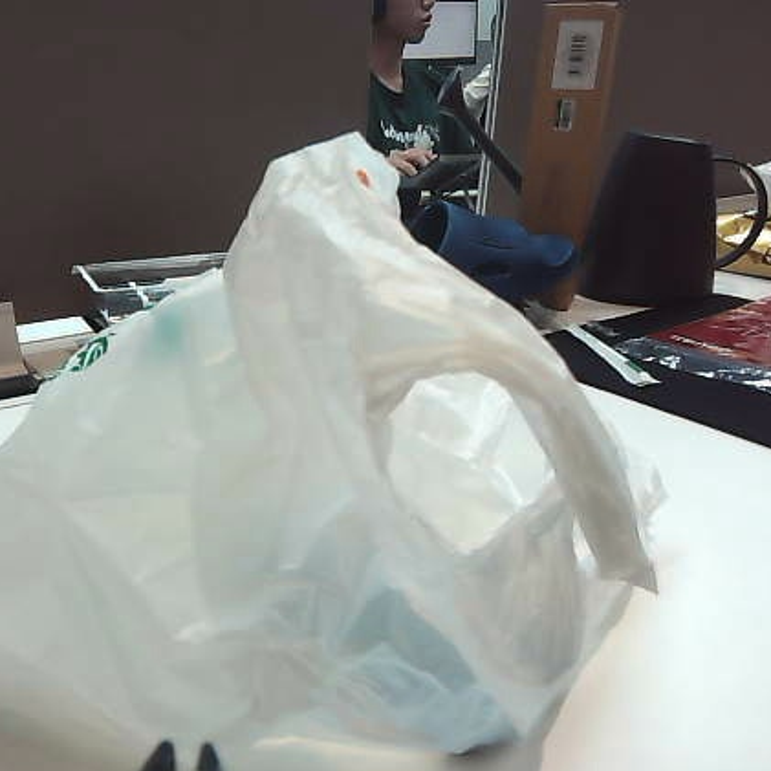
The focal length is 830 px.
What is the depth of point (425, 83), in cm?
220.0
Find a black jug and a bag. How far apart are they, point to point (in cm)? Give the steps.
Black jug: at (649, 248), depth ≈ 89.5 cm
Bag: at (282, 513), depth ≈ 28.8 cm
Offset in the image plane ≈ 46.7 cm
Depth offset = 89.5 - 28.8 = 60.7 cm
Distance = sqrt(offset in the image plane^2 + depth offset^2) = sqrt(46.7^2 + 60.7^2) = 76.6 cm
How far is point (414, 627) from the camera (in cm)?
27.7
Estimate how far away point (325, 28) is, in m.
0.84
